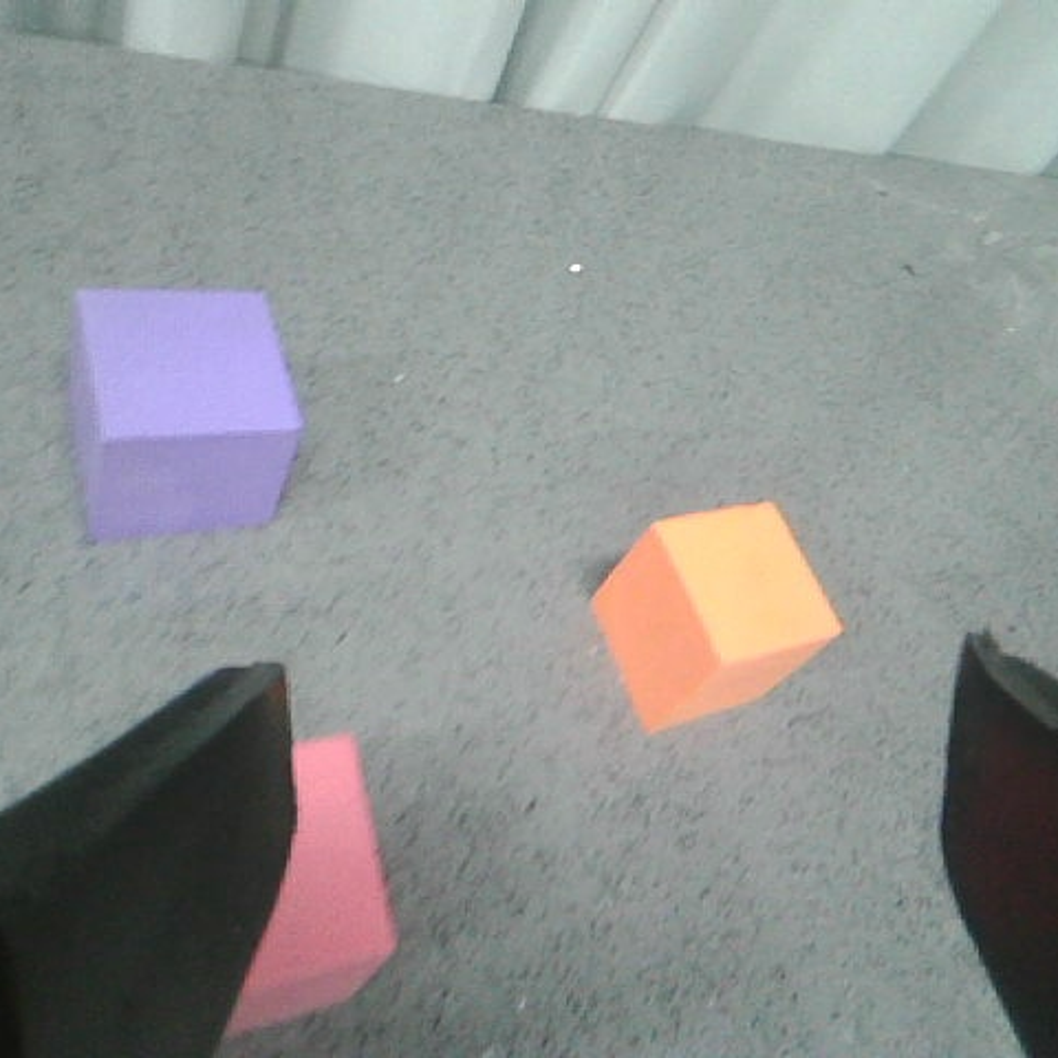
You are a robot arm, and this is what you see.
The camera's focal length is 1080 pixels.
The breadth of the purple cube at (184, 413) is about 7.5 centimetres.
Looking at the pink-red cube at (331, 891) and the orange cube at (713, 609), the camera sits closer to the pink-red cube.
The range from the camera to the purple cube at (184, 413) is 34.5 centimetres.
In the real scene, the purple cube at (184, 413) and the orange cube at (713, 609) are separated by 18.8 centimetres, point to point.
